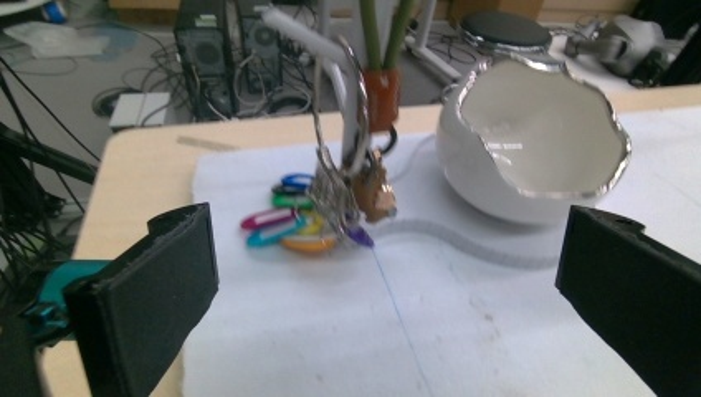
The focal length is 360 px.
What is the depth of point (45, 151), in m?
0.922
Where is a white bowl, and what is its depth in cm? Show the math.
Pixel: (534, 143)
Edges: (469, 201), (586, 84)
Size in the image = √((586 − 469)² + (201 − 84)²) = 165 px
Physical size ≈ 13.3 cm
Depth = focal length × physical size / size in the image = 360 × 13.3 / 165 = 29.0 cm
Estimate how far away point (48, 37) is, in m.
1.765
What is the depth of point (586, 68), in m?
2.071
